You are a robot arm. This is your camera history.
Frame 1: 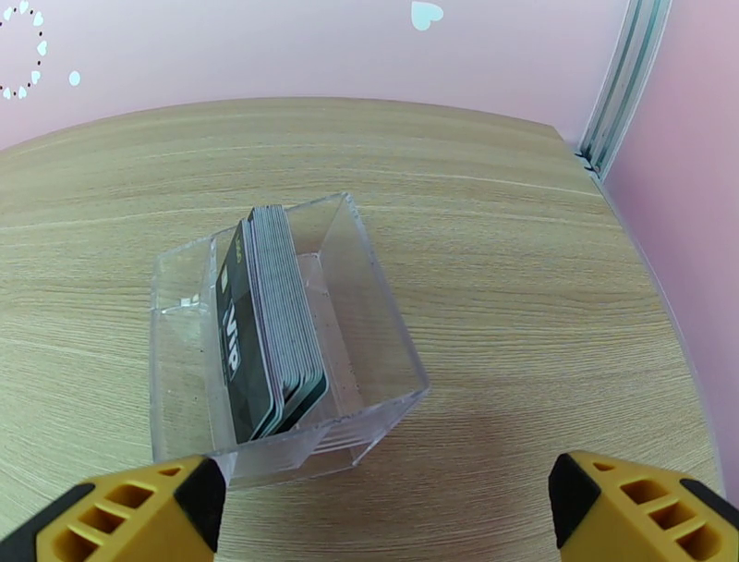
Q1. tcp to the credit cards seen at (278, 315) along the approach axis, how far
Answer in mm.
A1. 54

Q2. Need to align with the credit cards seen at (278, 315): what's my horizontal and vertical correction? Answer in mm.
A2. left by 38, up by 18

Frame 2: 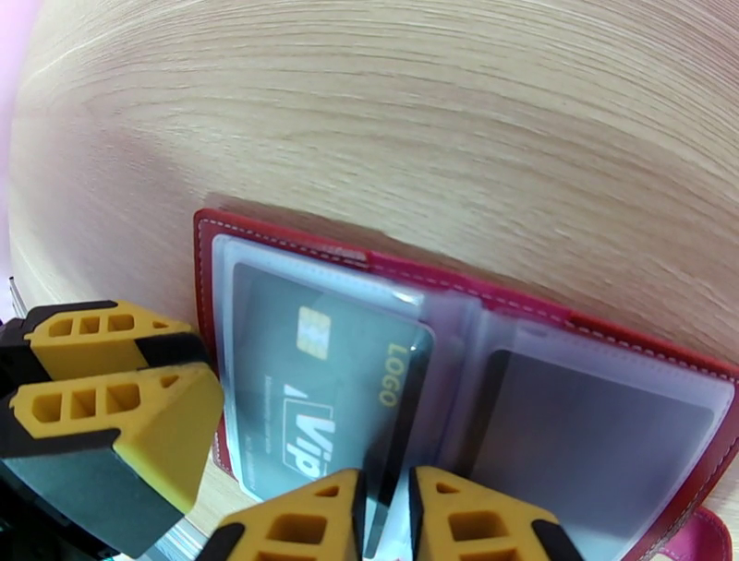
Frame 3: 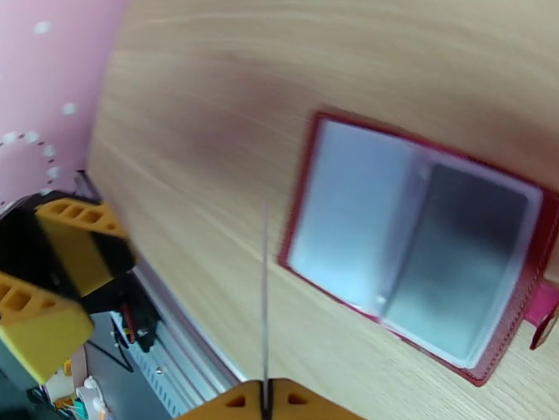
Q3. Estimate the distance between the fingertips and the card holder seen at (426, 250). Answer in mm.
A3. 111

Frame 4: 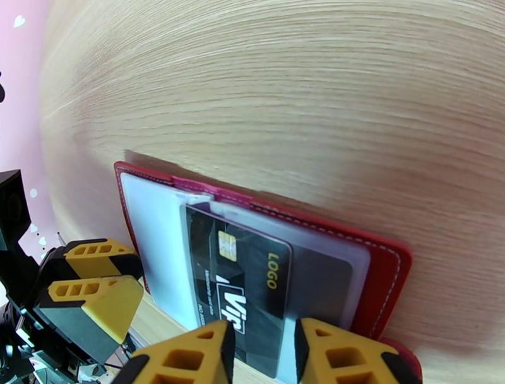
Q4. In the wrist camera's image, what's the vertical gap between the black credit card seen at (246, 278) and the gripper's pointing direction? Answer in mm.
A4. up by 13

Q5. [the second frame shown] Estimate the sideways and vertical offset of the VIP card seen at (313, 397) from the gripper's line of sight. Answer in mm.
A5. left by 20, up by 16

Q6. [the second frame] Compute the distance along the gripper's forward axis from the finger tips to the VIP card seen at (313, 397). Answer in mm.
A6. 16

